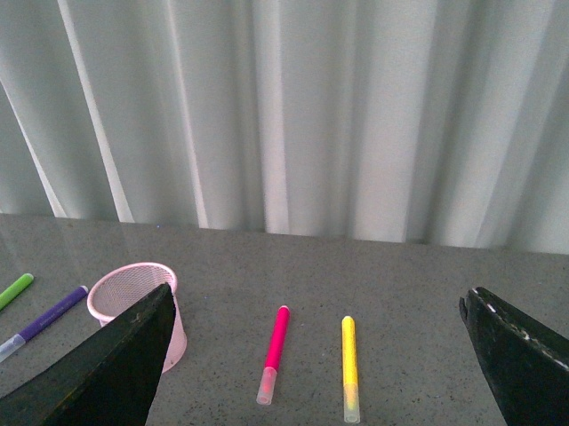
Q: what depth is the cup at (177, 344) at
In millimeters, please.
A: 408mm
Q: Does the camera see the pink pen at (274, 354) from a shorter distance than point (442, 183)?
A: yes
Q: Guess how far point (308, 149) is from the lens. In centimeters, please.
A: 57.5cm
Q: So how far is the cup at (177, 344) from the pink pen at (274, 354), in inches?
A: 4.4in
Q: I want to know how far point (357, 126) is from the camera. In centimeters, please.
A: 55.8cm
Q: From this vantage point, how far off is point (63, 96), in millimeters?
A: 612mm
